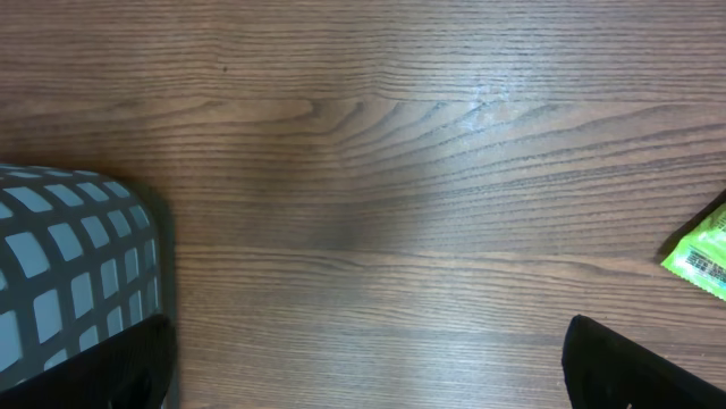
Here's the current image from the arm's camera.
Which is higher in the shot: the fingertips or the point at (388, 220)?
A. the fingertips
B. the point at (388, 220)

B. the point at (388, 220)

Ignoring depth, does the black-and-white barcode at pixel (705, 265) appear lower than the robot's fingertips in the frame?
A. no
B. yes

A. no

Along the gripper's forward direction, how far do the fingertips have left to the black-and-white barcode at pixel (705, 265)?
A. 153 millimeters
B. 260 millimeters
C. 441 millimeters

A. 153 millimeters

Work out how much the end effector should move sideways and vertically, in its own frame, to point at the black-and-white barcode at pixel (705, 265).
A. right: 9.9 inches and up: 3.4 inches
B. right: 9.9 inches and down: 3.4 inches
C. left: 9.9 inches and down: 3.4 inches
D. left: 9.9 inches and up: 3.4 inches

B. right: 9.9 inches and down: 3.4 inches

